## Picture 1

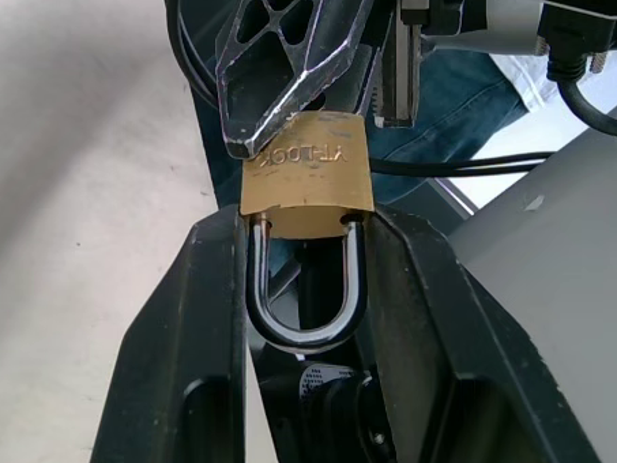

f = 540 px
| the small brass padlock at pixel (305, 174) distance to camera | 9.5 cm. |
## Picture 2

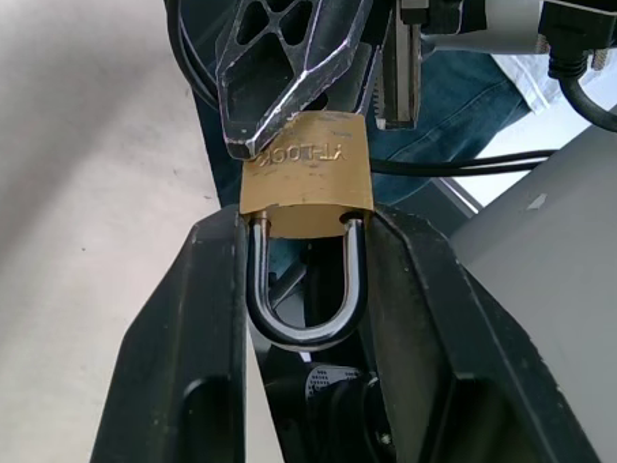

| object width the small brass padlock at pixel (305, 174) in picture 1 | 2.3 cm. |
